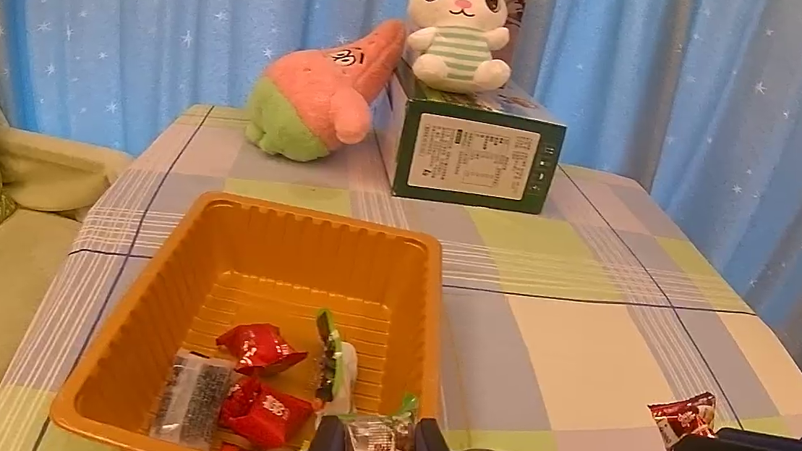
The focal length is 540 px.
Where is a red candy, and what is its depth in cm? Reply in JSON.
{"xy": [257, 347], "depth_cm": 36.2}
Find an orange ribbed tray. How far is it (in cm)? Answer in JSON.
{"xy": [241, 260], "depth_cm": 47.1}
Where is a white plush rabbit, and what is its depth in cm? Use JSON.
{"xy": [458, 11], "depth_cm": 56.7}
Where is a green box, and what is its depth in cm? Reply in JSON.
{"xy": [487, 148], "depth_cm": 62.6}
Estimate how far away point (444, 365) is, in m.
0.435
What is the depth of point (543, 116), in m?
0.633
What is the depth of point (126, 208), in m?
0.527
